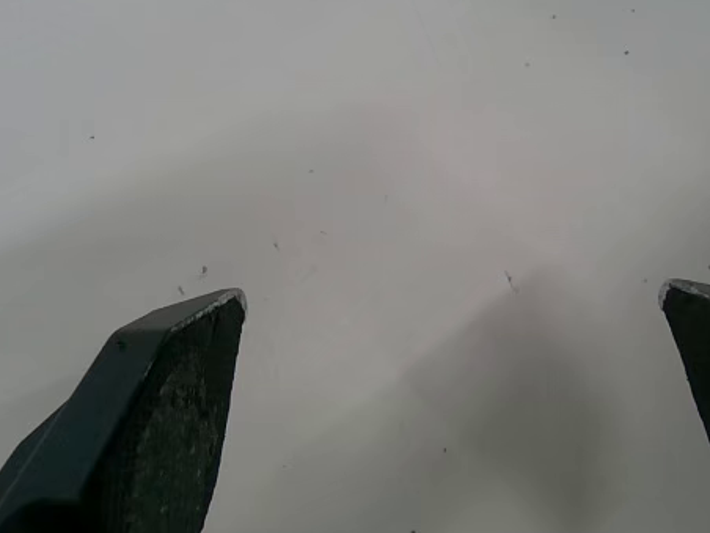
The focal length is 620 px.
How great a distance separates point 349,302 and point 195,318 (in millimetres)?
59

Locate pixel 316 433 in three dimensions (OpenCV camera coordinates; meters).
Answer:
(-0.007, 0.032, 0.123)

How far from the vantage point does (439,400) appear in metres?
0.125

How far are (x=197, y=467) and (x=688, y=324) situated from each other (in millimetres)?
74

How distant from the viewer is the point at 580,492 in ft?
0.368

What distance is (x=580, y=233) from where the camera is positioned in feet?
0.472

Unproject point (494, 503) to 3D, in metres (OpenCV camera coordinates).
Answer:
(0.025, 0.043, 0.114)

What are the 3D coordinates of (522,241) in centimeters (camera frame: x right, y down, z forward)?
(3.9, -0.6, 14.4)

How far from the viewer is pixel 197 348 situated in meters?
0.083

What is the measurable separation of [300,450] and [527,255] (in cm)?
6.6

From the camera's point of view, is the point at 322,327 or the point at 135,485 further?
the point at 322,327

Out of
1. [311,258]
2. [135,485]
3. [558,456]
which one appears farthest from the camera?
[311,258]

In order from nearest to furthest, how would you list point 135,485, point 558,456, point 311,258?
point 135,485 → point 558,456 → point 311,258

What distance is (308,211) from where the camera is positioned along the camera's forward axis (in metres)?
0.152

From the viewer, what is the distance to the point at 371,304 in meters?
0.138

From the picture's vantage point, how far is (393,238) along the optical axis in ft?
0.481

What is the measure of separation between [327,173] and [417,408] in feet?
0.210

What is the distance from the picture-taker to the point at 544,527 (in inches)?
4.34

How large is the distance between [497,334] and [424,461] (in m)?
0.031

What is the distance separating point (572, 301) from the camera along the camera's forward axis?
0.440 feet

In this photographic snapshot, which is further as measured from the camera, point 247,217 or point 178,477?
point 247,217

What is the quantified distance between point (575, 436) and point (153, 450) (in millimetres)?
82

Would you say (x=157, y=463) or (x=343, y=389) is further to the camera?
(x=343, y=389)
